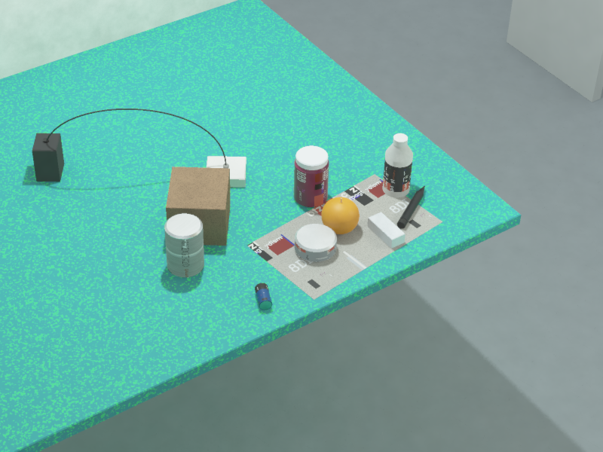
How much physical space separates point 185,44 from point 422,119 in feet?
4.310

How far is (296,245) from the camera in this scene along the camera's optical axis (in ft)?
8.493

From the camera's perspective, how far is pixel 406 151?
2.686 m

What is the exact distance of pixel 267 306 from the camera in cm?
248.1

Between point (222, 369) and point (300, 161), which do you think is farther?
point (222, 369)

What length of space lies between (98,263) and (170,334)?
251 mm

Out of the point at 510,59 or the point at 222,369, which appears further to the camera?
the point at 510,59

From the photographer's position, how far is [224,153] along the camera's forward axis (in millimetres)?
2758

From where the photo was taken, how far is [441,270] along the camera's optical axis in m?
3.737

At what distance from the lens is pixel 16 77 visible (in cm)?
305.1

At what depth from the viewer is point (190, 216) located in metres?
2.521

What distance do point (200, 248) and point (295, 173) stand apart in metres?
0.290

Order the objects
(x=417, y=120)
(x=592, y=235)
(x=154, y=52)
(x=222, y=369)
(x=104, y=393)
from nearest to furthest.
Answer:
1. (x=104, y=393)
2. (x=154, y=52)
3. (x=222, y=369)
4. (x=592, y=235)
5. (x=417, y=120)

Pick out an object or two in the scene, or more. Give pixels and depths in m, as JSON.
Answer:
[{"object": "marker", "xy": [411, 208], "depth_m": 2.695}, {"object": "jar", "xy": [311, 176], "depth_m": 2.656}]

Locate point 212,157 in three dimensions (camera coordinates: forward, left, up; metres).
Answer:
(2.798, 0.192, 0.148)

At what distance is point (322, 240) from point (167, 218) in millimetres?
313

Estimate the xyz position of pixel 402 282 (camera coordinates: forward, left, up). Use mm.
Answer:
(3698, -290, -161)

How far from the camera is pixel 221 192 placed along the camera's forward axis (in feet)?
8.524
